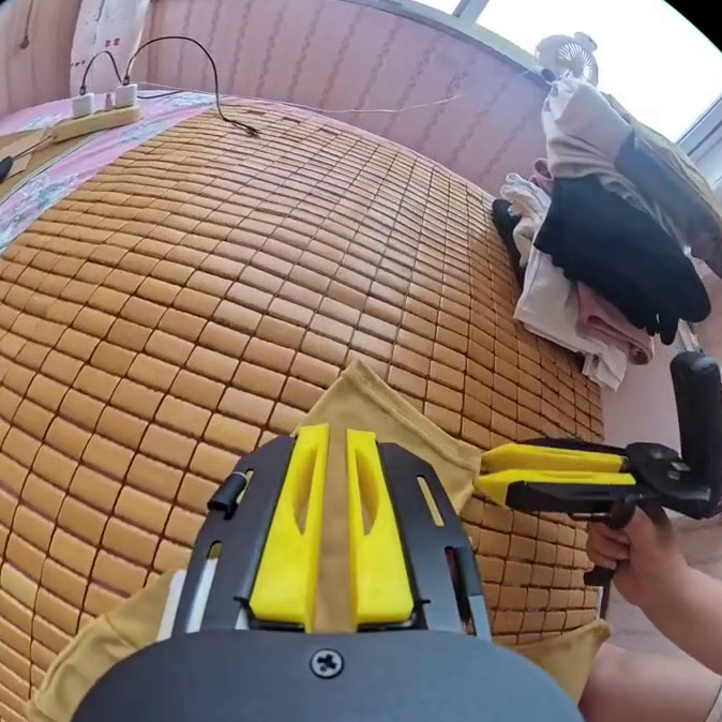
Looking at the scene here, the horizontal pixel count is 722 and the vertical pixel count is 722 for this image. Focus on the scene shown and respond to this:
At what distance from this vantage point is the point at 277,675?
0.103 ft

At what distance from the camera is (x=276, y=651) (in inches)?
1.40

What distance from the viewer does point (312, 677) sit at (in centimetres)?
3.2

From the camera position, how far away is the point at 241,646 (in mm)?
35

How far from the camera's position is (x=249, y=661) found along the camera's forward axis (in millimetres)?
33

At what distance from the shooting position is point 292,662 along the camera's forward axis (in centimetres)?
3.4

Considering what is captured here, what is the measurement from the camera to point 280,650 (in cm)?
3.6
